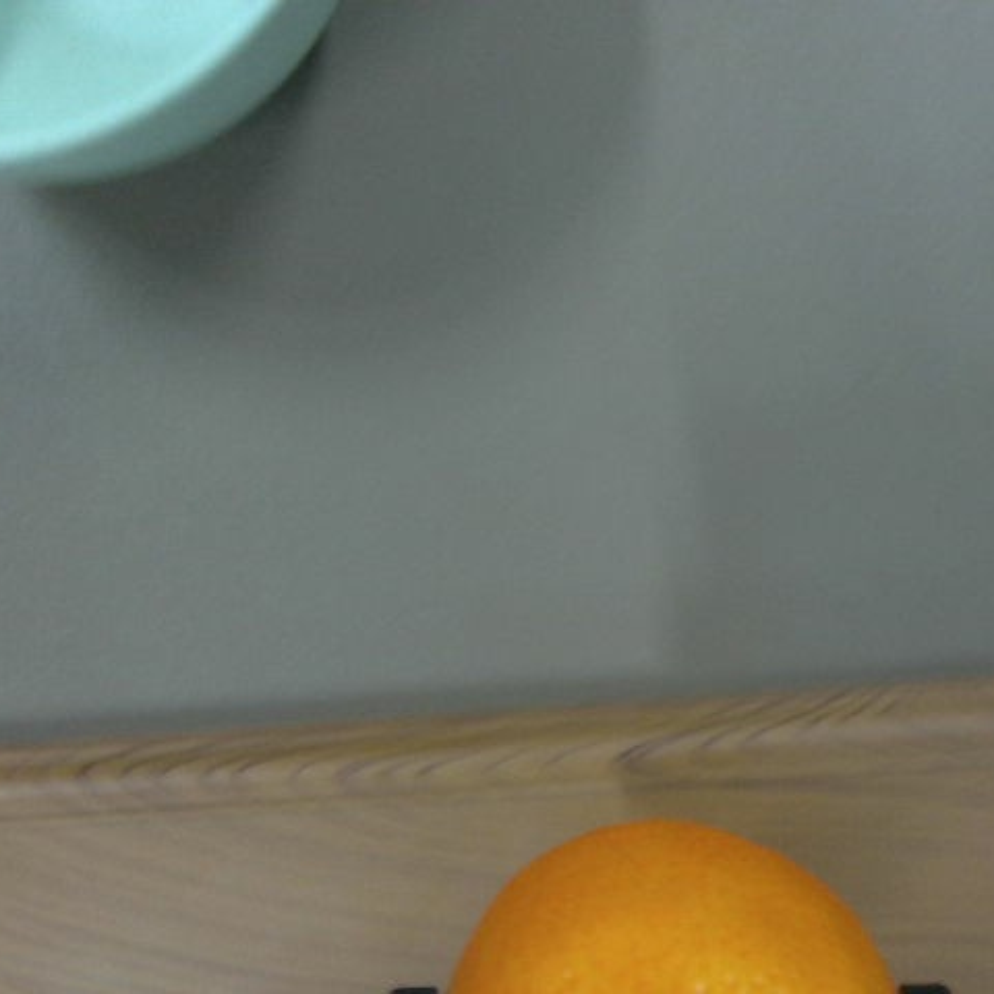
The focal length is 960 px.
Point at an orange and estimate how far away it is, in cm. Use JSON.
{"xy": [640, 905], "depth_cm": 14.0}
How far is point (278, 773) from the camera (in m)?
0.204
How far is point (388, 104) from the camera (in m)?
0.216
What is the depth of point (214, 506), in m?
0.215
